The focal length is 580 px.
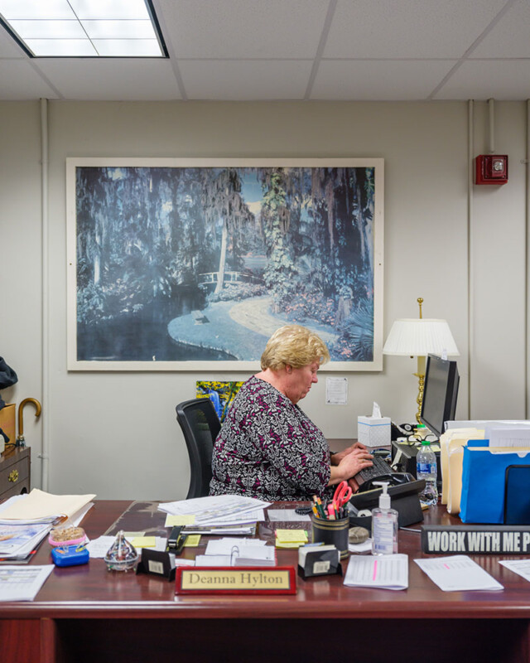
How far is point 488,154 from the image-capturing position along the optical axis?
3381 mm

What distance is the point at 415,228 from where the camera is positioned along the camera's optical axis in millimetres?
3398

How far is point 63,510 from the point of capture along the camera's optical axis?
69.5 inches

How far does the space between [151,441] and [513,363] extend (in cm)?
216

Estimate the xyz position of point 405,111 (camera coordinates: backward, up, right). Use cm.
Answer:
(-339, 129, 82)

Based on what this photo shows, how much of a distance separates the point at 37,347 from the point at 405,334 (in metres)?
2.08

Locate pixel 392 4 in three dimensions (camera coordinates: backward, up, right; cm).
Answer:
(-232, 131, 51)

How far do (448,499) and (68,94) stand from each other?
9.45ft

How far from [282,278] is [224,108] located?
1043mm

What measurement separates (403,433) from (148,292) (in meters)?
1.61

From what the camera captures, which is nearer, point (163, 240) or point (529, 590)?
point (529, 590)

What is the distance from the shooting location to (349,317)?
3355 millimetres

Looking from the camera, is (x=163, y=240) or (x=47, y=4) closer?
(x=47, y=4)

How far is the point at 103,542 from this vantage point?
5.12ft

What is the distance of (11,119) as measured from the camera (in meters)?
3.35

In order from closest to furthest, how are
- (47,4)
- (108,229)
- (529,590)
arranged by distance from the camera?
(529,590) → (47,4) → (108,229)

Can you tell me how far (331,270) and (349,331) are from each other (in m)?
0.37

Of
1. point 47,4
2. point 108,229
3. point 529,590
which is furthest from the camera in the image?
point 108,229

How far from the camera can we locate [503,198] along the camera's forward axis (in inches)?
133

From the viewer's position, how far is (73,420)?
132 inches

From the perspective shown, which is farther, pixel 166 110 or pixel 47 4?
pixel 166 110

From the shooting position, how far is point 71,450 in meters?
3.36

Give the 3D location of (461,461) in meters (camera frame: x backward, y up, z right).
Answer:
(-1.80, -0.40, 0.61)
